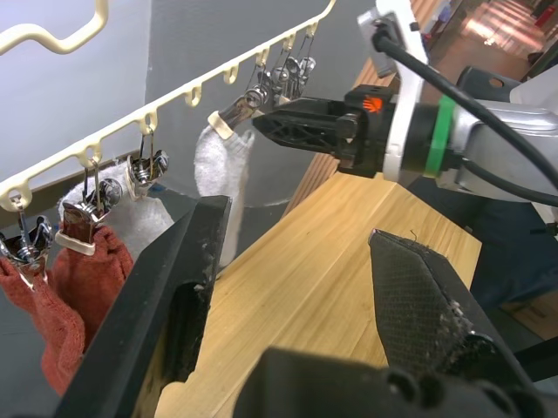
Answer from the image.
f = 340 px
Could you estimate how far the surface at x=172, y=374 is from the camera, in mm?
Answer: 70 millimeters.
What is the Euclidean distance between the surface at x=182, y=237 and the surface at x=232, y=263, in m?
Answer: 0.33 meters.
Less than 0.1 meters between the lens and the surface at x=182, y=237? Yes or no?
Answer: Yes.
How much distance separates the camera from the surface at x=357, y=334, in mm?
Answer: 367 millimeters.
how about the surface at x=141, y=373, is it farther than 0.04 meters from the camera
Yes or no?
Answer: Yes.
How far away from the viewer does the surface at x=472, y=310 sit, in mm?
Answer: 65 millimeters.
